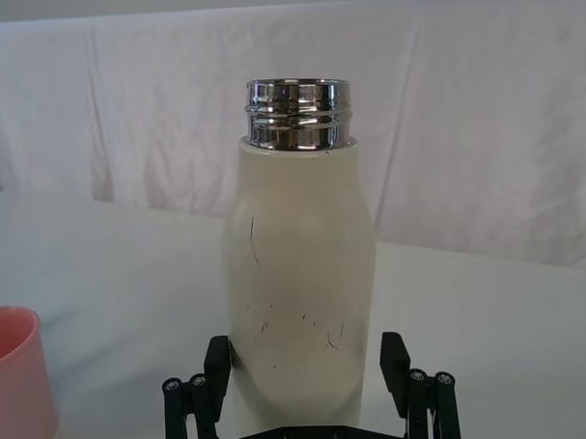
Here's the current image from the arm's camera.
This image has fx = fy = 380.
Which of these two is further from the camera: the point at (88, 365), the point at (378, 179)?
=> the point at (378, 179)
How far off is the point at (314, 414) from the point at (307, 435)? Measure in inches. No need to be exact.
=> 1 inch
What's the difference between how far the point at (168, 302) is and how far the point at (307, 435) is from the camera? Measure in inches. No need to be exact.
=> 11 inches
